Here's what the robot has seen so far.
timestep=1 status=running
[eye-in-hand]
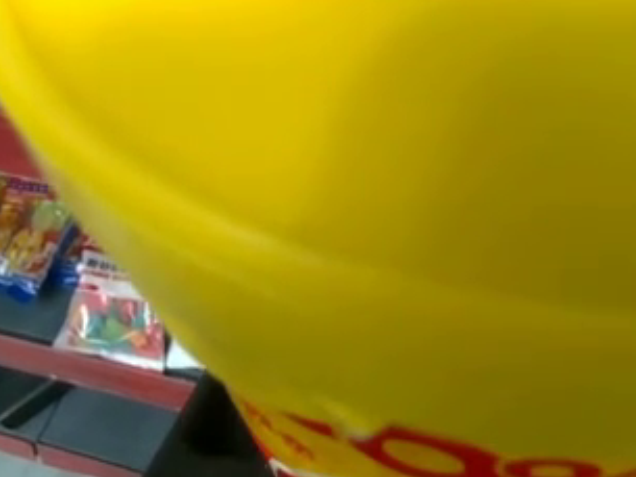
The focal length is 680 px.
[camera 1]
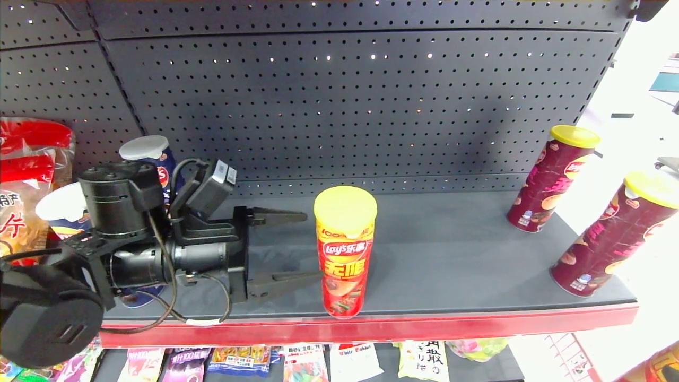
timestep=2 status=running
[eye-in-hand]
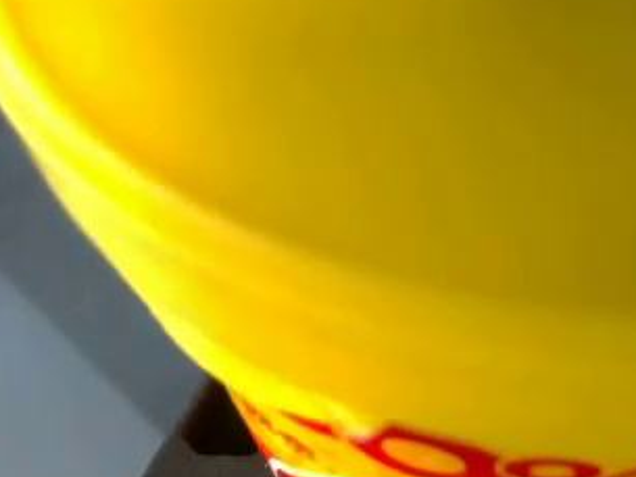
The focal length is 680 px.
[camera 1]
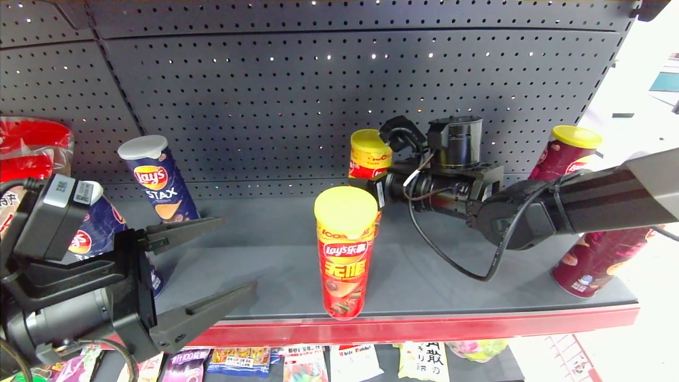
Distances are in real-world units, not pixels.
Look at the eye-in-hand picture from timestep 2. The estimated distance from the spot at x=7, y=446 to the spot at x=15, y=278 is 7.4cm.
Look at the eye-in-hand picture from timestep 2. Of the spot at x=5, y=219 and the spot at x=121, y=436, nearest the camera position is the spot at x=121, y=436.
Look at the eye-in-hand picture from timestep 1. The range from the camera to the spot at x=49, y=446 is 114.9cm.
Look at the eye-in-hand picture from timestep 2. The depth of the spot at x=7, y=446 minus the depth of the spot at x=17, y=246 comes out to -5.4cm.
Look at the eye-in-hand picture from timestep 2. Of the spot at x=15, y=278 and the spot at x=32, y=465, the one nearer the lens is the spot at x=32, y=465.
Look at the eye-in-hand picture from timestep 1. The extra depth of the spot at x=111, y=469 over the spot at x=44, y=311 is 32.1cm.
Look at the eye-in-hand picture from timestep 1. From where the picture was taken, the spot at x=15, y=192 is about 86.1cm away.
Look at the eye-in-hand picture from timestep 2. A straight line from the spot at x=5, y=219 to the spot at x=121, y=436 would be 12.3cm long.
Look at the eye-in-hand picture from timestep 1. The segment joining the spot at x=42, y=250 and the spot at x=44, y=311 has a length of 6.9cm.
